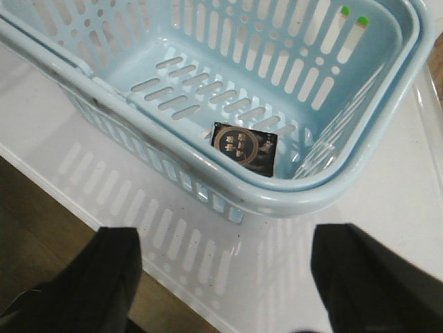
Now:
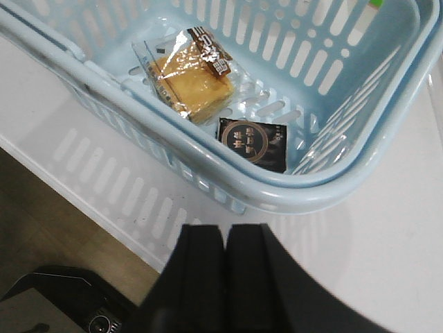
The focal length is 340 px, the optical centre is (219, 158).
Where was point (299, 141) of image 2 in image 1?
[294, 153]
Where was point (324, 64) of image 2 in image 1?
[316, 81]
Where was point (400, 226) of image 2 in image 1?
[393, 235]
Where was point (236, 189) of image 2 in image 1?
[232, 193]
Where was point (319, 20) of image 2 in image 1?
[310, 39]
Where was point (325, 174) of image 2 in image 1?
[315, 178]
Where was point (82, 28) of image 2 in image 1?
[88, 48]
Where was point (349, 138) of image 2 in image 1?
[337, 148]
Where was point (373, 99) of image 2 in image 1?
[359, 111]
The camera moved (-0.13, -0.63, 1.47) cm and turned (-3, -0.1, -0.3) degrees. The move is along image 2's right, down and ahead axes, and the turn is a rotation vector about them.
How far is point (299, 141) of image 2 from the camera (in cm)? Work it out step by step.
In image 1: (294, 153)
Lens distortion: small
Corrected for the turn = (294, 153) rotated by (3, 0.1, 0.3) degrees = (295, 136)
Parallax in y = 136 − 141 = -5 px, too small to triangulate
Estimated depth ≈ 38.9 cm
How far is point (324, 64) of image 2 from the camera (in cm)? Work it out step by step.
In image 1: (316, 81)
Lens distortion: small
Corrected for the turn = (316, 81) rotated by (3, 0.1, 0.3) degrees = (318, 63)
Parallax in x = 318 − 324 = -6 px, too small to triangulate
Estimated depth ≈ 35.1 cm
